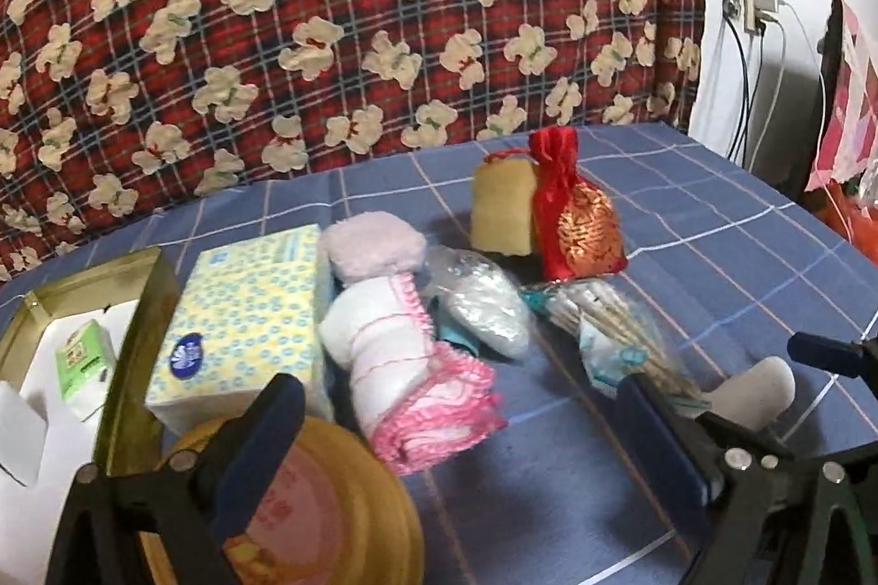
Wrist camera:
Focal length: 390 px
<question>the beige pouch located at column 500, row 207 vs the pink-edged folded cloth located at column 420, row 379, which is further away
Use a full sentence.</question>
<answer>In this photo, of the beige pouch located at column 500, row 207 and the pink-edged folded cloth located at column 420, row 379, the more distant one is the beige pouch.</answer>
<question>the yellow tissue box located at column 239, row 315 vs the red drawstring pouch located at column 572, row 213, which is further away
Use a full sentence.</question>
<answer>In this photo, of the yellow tissue box located at column 239, row 315 and the red drawstring pouch located at column 572, row 213, the more distant one is the red drawstring pouch.</answer>
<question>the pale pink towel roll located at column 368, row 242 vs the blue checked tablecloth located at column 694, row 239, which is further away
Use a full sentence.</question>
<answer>In this photo, of the pale pink towel roll located at column 368, row 242 and the blue checked tablecloth located at column 694, row 239, the more distant one is the blue checked tablecloth.</answer>
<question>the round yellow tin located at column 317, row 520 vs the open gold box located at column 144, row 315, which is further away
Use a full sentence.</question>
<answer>In this photo, of the round yellow tin located at column 317, row 520 and the open gold box located at column 144, row 315, the more distant one is the open gold box.</answer>
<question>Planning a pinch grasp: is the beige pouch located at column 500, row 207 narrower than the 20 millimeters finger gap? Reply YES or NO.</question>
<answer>NO</answer>
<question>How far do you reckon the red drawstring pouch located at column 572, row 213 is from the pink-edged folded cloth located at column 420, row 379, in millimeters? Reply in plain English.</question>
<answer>Straight-line distance, the red drawstring pouch located at column 572, row 213 to the pink-edged folded cloth located at column 420, row 379: 150 millimeters.</answer>
